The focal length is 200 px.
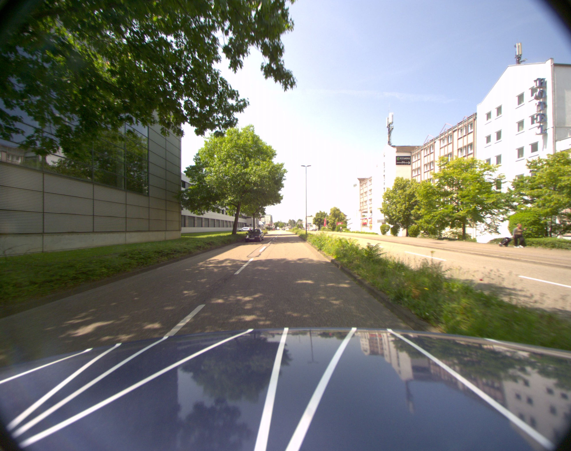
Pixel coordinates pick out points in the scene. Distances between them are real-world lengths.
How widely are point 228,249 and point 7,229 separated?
1052cm

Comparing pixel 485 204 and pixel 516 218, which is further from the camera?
pixel 485 204

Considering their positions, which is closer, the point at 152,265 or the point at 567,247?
the point at 152,265

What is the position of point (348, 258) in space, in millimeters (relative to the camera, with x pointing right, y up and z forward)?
(2319, -1160, 7495)

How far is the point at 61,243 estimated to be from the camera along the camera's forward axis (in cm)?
1163

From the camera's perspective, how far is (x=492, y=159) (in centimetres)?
2460

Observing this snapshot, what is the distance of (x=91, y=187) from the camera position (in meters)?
13.4

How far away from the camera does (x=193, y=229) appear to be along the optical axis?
40716 mm

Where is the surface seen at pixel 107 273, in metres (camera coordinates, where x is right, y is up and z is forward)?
(-5.61, -1.43, 6.27)

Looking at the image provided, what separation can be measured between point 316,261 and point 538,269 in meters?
8.88

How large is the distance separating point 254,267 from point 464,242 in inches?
798

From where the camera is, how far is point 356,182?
7177cm

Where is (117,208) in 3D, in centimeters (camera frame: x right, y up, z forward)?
(-1306, 147, 1553)

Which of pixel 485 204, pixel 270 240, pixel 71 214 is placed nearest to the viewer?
pixel 71 214

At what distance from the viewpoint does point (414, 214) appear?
28.5 meters

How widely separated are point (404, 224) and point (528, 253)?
54.4ft

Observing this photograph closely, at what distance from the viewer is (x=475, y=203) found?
677 inches

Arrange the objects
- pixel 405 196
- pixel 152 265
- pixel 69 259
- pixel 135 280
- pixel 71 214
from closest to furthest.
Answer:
pixel 135 280, pixel 152 265, pixel 69 259, pixel 71 214, pixel 405 196

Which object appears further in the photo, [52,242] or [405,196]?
[405,196]

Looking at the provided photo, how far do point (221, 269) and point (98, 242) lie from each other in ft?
39.2

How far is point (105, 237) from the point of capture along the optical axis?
14474 millimetres

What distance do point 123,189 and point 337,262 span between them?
58.5 feet

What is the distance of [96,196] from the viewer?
1379cm
